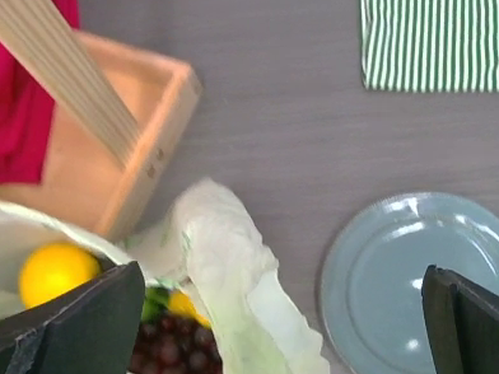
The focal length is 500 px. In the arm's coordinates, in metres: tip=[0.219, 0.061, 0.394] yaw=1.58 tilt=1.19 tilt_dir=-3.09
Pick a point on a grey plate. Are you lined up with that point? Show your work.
Grey plate: pixel (376, 261)
Going straight down, the gripper lands at: (330, 354)
Offset right in the image ≈ 0.050 m
Offset up in the image ≈ 0.094 m
Image right, in the arm's axes = (cos(yaw), sin(yaw)) = (cos(1.58), sin(1.58)) = (-0.009, 1.000)
Image up, in the arm's axes = (-sin(yaw), cos(yaw)) = (-1.000, -0.009)
Move = offset right · image right + offset up · image up = 0.050 · (-0.009, 1.000) + 0.094 · (-1.000, -0.009) = (-0.094, 0.049) m
Goal = tip + move = (0.219, 0.061) + (-0.094, 0.049) = (0.125, 0.110) m
Distance to move = √((-0.094)² + 0.049²) = 0.106 m
Lined up (within 0.02 m)? 0.106 ≥ 0.02, so no
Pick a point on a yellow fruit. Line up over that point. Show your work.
Yellow fruit: pixel (56, 267)
Going straight down, the gripper lands at: (330, 354)
Offset right in the image ≈ -0.252 m
Offset up in the image ≈ 0.072 m
Image right, in the arm's axes = (cos(yaw), sin(yaw)) = (cos(1.58), sin(1.58)) = (-0.009, 1.000)
Image up, in the arm's axes = (-sin(yaw), cos(yaw)) = (-1.000, -0.009)
Move = offset right · image right + offset up · image up = -0.252 · (-0.009, 1.000) + 0.072 · (-1.000, -0.009) = (-0.070, -0.253) m
Goal = tip + move = (0.219, 0.061) + (-0.070, -0.253) = (0.149, -0.192) m
Distance to move = √((-0.070)² + (-0.253)²) = 0.263 m
Lined up already (within 0.02 m)? 0.263 ≥ 0.02, so no
